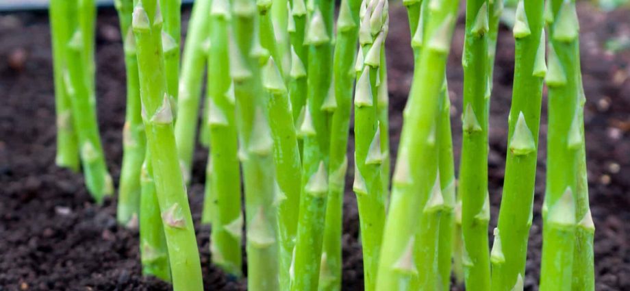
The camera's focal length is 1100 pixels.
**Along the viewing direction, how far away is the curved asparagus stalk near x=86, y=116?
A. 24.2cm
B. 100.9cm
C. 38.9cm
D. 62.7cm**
D. 62.7cm

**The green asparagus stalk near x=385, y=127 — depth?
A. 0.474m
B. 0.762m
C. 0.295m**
A. 0.474m

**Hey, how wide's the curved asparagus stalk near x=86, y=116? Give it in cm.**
1.3cm

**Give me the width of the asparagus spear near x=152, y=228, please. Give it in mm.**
11mm

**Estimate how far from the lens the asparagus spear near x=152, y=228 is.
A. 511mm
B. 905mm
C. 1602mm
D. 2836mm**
A. 511mm

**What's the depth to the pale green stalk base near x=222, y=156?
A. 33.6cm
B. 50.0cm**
B. 50.0cm

